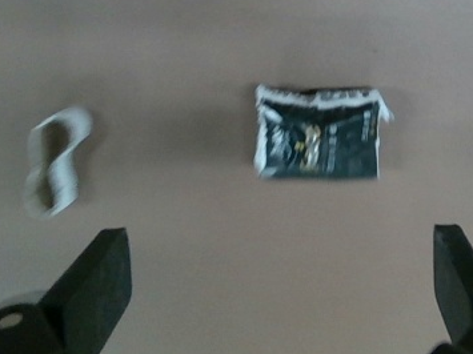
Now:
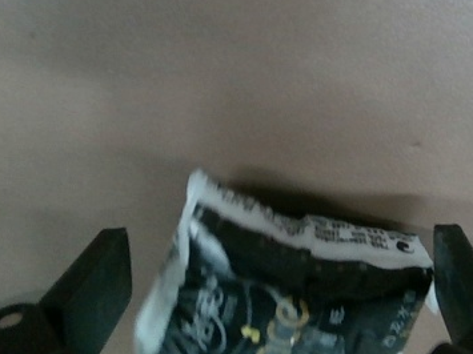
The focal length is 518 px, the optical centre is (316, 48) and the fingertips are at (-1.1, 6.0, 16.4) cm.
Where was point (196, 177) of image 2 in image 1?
[259, 87]
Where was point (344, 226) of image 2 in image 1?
[336, 92]
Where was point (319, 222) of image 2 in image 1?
[323, 93]
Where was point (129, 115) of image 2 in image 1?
[229, 52]
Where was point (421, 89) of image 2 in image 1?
[374, 24]
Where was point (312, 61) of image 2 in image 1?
[317, 14]
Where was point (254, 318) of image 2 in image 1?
[298, 138]
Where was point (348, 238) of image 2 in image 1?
[337, 97]
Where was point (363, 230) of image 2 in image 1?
[345, 92]
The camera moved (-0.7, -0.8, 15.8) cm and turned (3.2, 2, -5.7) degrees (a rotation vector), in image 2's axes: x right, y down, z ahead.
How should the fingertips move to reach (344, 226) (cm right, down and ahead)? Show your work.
Same point in image 1: (336, 92)
Lens distortion: small
Without the rotation = (336, 92) rotated by (-3.2, -2, 5.7) degrees = (312, 122)
Parallax in y = 122 - 226 = -104 px
Pixels from centre = 122 - 48 = 74 px
Depth = (focal length * move down - pixels from centre * move ahead) / parallax = (518 * (-0.8) - 74 * 15.8) / (-104) = (-414.4 - 1169.2) / (-104) = -1583.6 / (-104) = 15.2 cm
Right of the camera = (x - centre x) * depth / focal length = (344 - 316) * 15.2 / 518 = 0.8 cm
Down from the camera = (y - centre y) * depth / focal length = (226 - 48) * 15.2 / 518 = 5.2 cm
Offset = (right, down, depth) - fingertips = (0.8, 5.2, 15.2) - (-1.1, 6.0, 16.4) = (1.9, -0.8, -1.2) cm
Would the fingertips close on that exact spot? yes
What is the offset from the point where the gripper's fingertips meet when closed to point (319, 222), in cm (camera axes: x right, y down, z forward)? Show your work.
Same point in image 1: (323, 93)
Lens distortion: small
Without the rotation = (323, 93) rotated by (-3.2, -2, 5.7) degrees = (299, 122)
Parallax in y = 122 - 222 = -100 px
Pixels from centre = 122 - 48 = 74 px
Depth = (focal length * move down - pixels from centre * move ahead) / parallax = (518 * (-0.8) - 74 * 15.8) / (-100) = (-414.4 - 1169.2) / (-100) = -1583.6 / (-100) = 15.8 cm
Right of the camera = (x - centre x) * depth / focal length = (319 - 316) * 15.8 / 518 = 0.1 cm
Down from the camera = (y - centre y) * depth / focal length = (222 - 48) * 15.8 / 518 = 5.3 cm
Offset = (right, down, depth) - fingertips = (0.1, 5.3, 15.8) - (-1.1, 6.0, 16.4) = (1.2, -0.7, -0.6) cm
Would the fingertips close on that exact spot? yes
